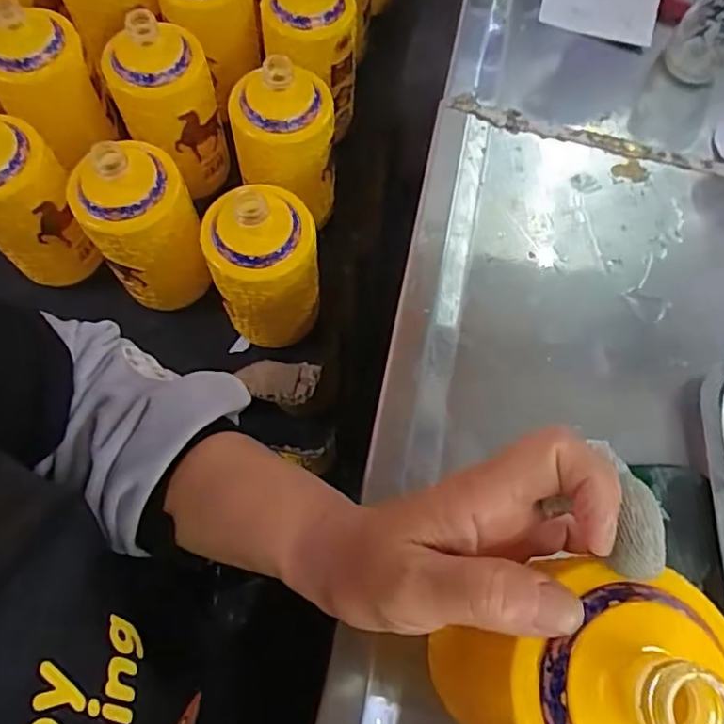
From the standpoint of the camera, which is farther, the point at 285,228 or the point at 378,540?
the point at 285,228

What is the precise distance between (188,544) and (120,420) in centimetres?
7.2

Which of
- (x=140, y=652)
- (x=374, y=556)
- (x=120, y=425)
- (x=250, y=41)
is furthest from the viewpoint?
(x=250, y=41)

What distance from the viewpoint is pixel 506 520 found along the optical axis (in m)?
0.221

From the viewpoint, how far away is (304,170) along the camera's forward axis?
528 mm

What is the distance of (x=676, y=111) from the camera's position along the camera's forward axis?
1.855ft

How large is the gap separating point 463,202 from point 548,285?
8.9cm

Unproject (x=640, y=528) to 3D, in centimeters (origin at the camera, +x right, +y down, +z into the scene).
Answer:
(9.5, 5.7, 20.5)

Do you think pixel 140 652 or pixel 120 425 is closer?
pixel 140 652

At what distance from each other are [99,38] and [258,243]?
327mm

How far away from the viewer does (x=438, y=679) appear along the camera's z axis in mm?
322

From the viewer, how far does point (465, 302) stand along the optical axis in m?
0.427

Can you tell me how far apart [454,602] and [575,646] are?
4.2cm

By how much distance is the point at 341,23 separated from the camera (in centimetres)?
54.7

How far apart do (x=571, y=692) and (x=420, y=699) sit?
17.3 cm

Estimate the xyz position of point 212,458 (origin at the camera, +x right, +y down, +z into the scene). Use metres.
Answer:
(-0.075, 0.048, 0.299)

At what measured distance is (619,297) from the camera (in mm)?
439

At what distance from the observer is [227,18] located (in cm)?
57.7

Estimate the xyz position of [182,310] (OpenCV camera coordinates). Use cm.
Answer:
(-17.8, -5.1, 59.3)

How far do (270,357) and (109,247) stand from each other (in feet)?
0.607

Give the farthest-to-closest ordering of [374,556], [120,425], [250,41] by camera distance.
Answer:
1. [250,41]
2. [120,425]
3. [374,556]

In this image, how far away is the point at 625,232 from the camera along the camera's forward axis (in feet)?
1.518

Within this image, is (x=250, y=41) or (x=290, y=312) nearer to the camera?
(x=290, y=312)
